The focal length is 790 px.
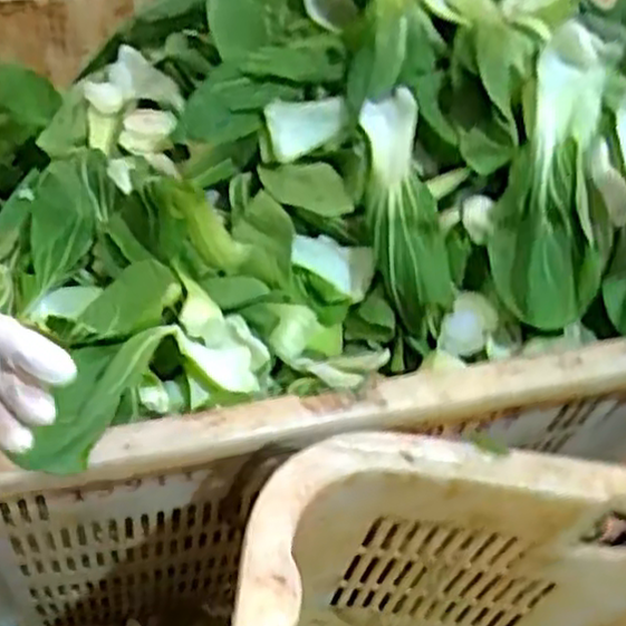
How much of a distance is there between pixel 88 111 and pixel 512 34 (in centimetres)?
31.2

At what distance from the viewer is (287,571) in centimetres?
37.3

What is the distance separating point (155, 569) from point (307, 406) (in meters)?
0.227

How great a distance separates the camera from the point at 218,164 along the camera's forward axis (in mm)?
613

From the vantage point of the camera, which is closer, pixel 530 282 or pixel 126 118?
pixel 530 282

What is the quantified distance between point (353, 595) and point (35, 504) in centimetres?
22.9

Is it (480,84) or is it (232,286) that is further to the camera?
(480,84)

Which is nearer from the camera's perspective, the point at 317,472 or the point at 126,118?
the point at 317,472

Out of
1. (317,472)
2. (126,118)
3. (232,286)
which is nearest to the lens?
(317,472)

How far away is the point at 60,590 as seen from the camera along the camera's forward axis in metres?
0.557

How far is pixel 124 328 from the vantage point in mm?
441

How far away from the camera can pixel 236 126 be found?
0.591m

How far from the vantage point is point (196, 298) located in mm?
481

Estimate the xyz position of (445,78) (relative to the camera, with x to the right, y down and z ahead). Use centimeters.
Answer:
(8.1, -15.0, 60.9)

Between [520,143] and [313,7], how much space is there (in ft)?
0.634

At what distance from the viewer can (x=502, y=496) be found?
0.438m

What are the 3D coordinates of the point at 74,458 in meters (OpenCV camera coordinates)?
(-0.122, 0.073, 0.390)

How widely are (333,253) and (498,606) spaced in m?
0.263

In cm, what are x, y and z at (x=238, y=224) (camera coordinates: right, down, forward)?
(-5.1, -5.5, 54.3)

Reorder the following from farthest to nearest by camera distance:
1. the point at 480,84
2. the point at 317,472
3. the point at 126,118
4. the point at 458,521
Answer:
the point at 126,118, the point at 480,84, the point at 458,521, the point at 317,472

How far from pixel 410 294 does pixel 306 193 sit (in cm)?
9.5

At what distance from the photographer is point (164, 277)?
18.05 inches

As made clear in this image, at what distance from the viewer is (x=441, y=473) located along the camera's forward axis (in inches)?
16.80
